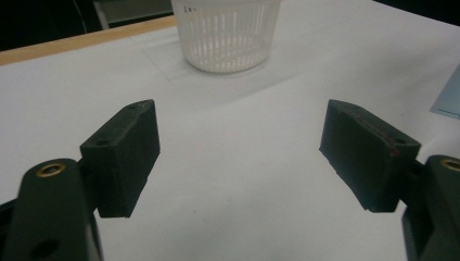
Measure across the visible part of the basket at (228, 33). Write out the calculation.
Actual span ≈ 12.1 cm
Edges: (179, 36), (272, 36)
Span in pixels = 272 - 179 = 93 px
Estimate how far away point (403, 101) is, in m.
0.28
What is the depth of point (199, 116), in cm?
25.4
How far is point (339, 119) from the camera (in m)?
0.10
